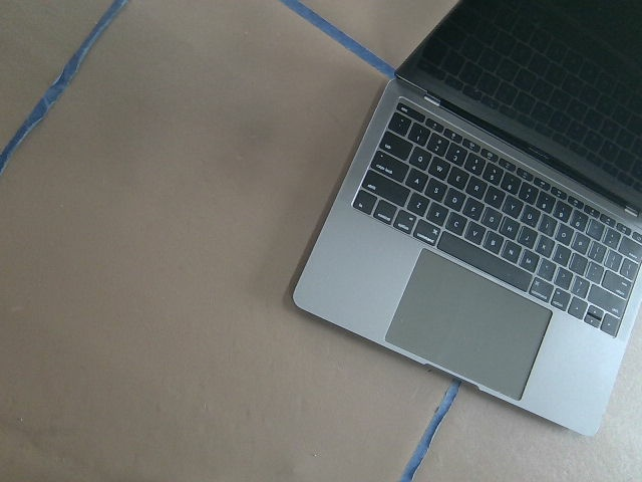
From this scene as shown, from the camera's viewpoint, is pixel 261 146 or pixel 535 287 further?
pixel 535 287

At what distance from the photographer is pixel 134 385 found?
0.353 metres

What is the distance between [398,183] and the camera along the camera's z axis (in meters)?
0.401

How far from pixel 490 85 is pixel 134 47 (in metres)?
0.288

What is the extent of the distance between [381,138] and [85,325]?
278 millimetres

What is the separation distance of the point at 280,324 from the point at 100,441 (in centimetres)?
15.7

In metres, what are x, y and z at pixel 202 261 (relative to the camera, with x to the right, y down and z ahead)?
(-0.094, 0.014, 0.368)

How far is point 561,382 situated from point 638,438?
105 millimetres

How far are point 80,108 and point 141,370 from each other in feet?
0.671

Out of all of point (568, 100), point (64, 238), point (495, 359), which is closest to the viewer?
point (64, 238)

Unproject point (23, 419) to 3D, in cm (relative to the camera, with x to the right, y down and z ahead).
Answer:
(-21.6, 12.7, 33.6)

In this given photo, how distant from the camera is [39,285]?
1.125ft

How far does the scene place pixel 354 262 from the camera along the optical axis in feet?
1.274

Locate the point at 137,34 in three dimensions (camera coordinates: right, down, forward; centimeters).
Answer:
(-14.5, -16.5, 36.8)

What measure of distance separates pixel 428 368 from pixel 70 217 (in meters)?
0.312

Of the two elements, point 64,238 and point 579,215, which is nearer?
point 64,238

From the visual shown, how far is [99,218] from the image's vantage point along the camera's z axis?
1.162ft

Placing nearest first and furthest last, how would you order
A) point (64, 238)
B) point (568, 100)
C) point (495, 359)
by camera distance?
1. point (64, 238)
2. point (568, 100)
3. point (495, 359)

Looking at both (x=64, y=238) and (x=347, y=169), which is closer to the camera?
(x=64, y=238)

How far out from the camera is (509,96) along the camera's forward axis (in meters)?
0.395

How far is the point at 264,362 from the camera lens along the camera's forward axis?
0.373m

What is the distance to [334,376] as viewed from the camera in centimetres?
38.4

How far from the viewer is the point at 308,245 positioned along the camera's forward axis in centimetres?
38.6
